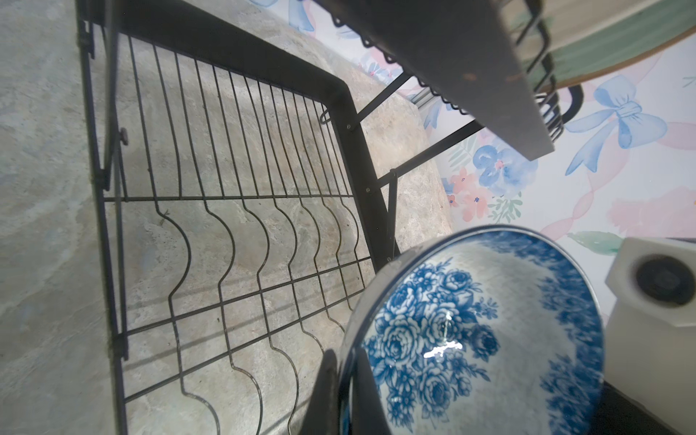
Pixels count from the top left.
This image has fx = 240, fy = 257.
A string stretched from pixel (365,304) to pixel (174,216) would measure 21 cm.
In camera coordinates, pixel (281,341) has a depth of 25 cm.
Judging by eye, pixel (365,304) is 8 cm from the camera.
Seen from the camera, pixel (631,129) lies at a depth of 49 cm.
Of pixel (353,319) and pixel (174,216), the more distant from the viewpoint is pixel (174,216).
